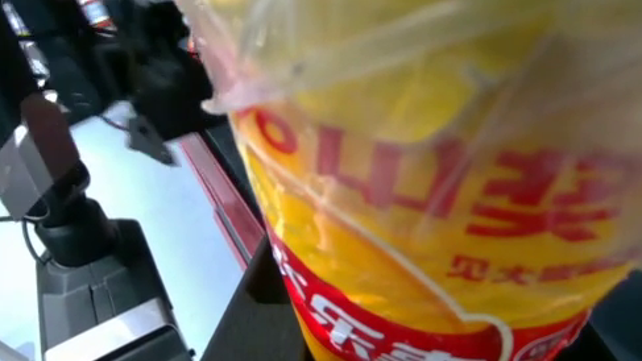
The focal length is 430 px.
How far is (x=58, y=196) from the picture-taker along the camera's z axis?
0.56 m

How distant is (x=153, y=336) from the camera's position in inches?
20.43

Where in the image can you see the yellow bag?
(456,150)

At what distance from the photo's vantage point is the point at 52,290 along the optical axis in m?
0.60

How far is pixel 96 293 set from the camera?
0.59m

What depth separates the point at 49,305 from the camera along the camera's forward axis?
584mm

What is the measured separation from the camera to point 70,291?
59.4cm

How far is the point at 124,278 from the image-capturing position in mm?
601

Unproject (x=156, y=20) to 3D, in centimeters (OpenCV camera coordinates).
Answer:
(-14.1, -13.8, 38.1)

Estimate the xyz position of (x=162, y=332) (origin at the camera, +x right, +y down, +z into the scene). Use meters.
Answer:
(-0.189, 0.184, 0.524)

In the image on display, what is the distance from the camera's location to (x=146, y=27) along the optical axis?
1.252 feet
